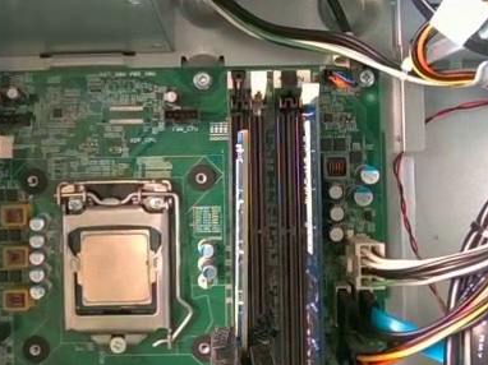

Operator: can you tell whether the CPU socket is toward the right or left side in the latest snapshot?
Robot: Left
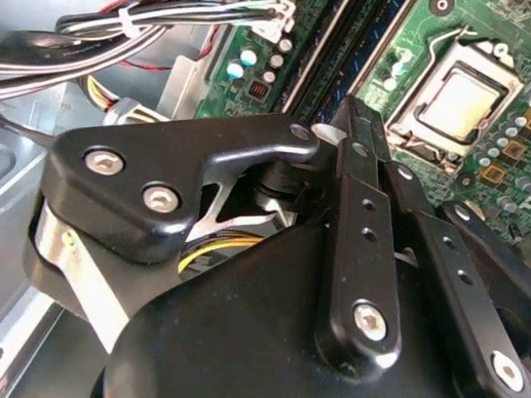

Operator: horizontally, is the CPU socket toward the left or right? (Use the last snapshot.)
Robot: Right
